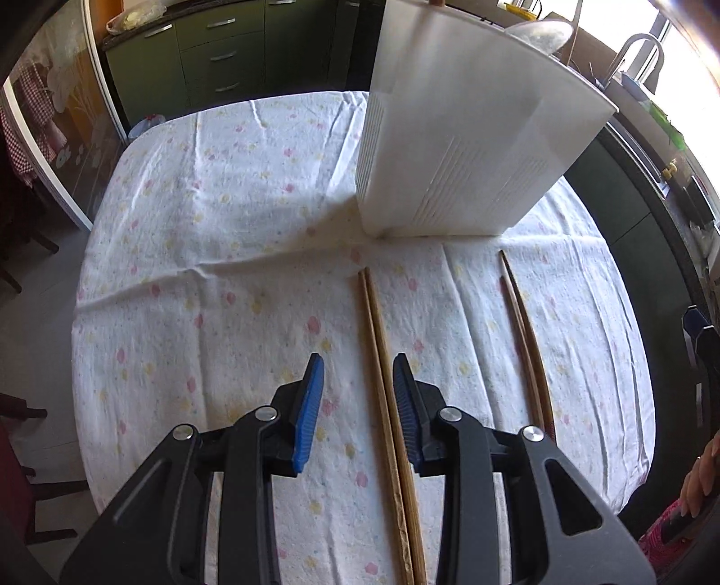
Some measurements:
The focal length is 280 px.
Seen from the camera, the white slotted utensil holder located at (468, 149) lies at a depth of 4.9 inches.
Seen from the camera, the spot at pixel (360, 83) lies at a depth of 44.4 inches.
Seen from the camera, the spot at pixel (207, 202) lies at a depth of 7.7 inches.
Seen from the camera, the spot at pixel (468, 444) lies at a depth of 2.5 inches.
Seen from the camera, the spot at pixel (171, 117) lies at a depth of 44.1 inches.
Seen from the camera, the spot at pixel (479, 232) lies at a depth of 8.4 inches.
